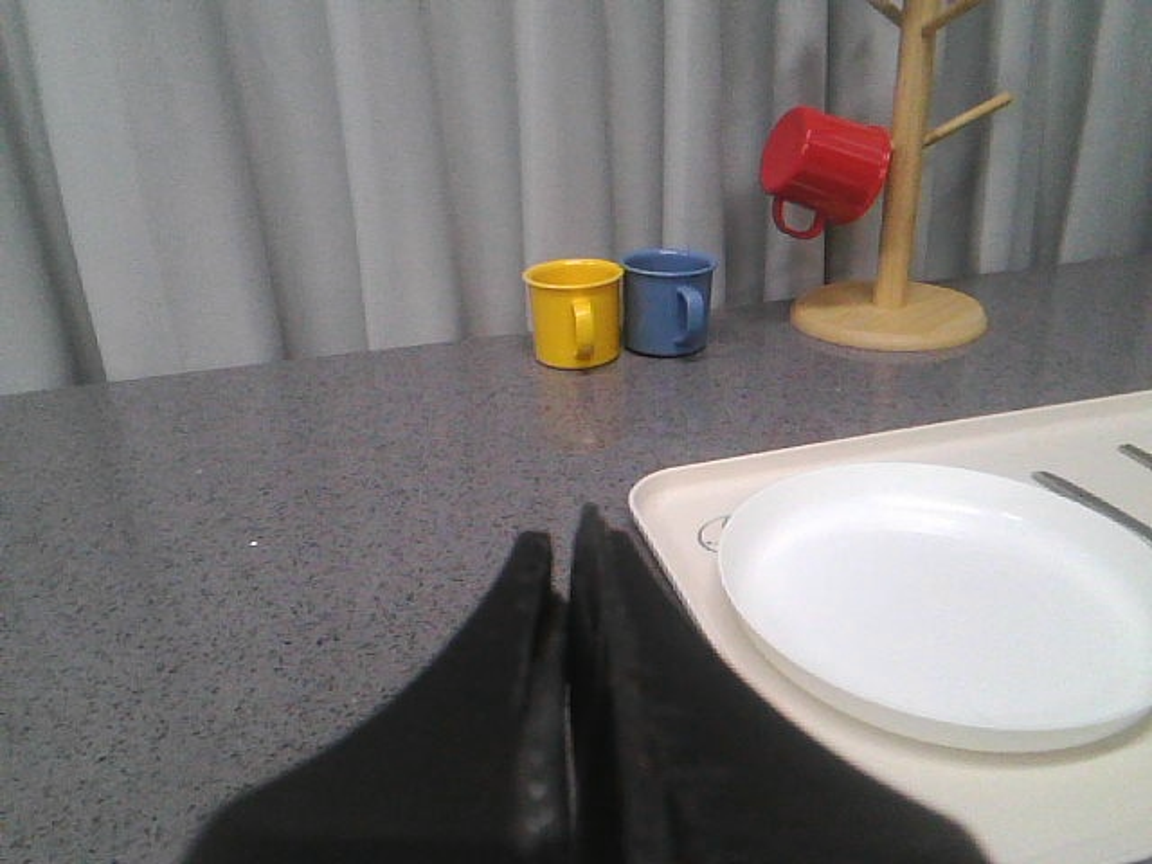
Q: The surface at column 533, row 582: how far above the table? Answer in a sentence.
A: Its height is 19cm.
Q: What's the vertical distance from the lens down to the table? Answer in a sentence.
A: It's 25cm up.
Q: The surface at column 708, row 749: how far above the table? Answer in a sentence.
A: It's 19cm up.
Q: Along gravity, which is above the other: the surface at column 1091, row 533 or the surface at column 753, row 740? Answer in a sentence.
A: The surface at column 753, row 740 is higher.
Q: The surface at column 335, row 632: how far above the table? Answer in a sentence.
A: It's 0cm up.
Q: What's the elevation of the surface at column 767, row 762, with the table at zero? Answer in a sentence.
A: It's 19cm up.
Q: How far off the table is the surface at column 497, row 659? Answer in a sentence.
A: It's 19cm up.
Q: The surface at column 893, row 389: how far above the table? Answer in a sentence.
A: Its height is 0cm.
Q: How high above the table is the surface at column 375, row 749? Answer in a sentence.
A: It's 20cm up.
